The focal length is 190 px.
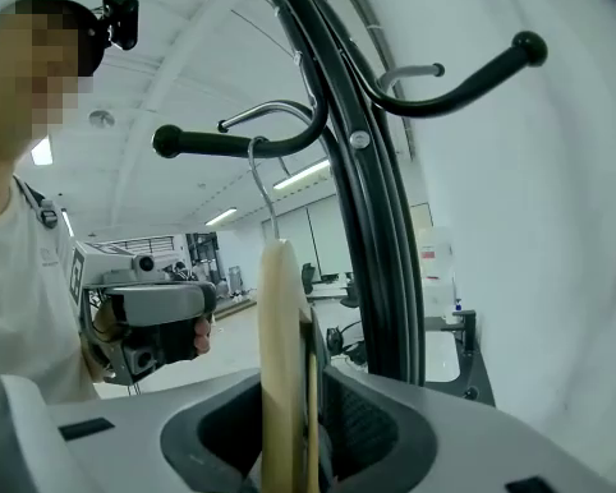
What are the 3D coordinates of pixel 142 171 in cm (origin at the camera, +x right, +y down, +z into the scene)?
(-234.5, -116.3, 219.4)

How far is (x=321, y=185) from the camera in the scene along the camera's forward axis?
4645mm

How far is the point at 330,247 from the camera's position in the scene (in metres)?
4.666

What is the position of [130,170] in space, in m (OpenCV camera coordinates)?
(-2.410, -1.147, 2.029)

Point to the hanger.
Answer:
(283,365)

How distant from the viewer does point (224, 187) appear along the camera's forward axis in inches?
143.61

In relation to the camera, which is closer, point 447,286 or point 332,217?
point 447,286

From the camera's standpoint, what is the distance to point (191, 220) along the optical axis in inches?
168.27

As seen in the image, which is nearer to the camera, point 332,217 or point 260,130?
point 260,130

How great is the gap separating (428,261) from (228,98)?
2490mm

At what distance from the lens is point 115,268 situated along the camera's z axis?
0.147 meters

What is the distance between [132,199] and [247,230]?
278.2 centimetres

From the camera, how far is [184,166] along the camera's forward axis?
2.562 metres

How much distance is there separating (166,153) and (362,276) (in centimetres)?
15.0

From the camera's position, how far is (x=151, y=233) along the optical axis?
3.561 metres

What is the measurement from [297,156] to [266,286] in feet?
10.995

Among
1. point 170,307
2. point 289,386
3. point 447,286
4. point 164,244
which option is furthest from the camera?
point 164,244

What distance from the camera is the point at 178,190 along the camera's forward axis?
10.450ft
